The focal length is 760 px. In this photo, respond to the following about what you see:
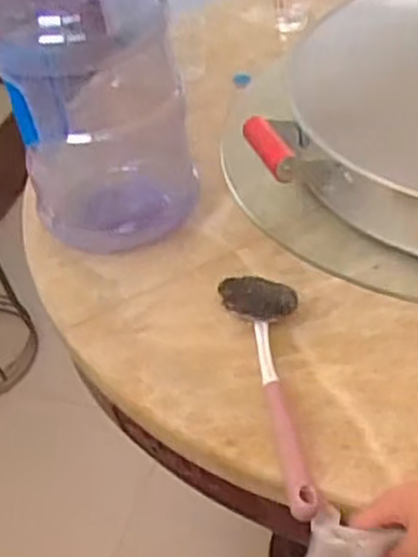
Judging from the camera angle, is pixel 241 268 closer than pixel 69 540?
Yes

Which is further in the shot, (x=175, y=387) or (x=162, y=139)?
(x=162, y=139)

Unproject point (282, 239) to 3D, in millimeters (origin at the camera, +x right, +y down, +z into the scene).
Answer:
(88, -43, 916)

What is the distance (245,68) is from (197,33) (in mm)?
90

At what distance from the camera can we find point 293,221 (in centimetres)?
94.4

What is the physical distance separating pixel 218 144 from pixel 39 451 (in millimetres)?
935

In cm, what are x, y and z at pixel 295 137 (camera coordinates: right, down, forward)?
(10.7, -16.5, 96.4)

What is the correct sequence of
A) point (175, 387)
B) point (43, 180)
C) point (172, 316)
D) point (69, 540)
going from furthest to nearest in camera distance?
point (69, 540)
point (43, 180)
point (172, 316)
point (175, 387)

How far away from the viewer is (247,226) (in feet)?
3.142

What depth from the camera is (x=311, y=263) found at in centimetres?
87.9

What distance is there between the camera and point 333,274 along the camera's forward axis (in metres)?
0.864

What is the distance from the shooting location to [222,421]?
2.383 feet

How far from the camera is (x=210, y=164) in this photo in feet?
3.602

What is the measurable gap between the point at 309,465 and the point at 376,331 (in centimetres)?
19.0

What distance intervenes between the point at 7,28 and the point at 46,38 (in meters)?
0.037

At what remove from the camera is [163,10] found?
886 mm

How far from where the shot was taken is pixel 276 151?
2.880 ft

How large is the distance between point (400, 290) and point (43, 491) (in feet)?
3.633

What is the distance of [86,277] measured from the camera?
3.075 feet

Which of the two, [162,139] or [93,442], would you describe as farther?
[93,442]

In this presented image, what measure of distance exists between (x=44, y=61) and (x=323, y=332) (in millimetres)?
386

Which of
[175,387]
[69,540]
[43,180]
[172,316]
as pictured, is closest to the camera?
[175,387]

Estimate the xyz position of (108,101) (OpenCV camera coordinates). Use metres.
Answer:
(-0.124, -0.215, 1.041)
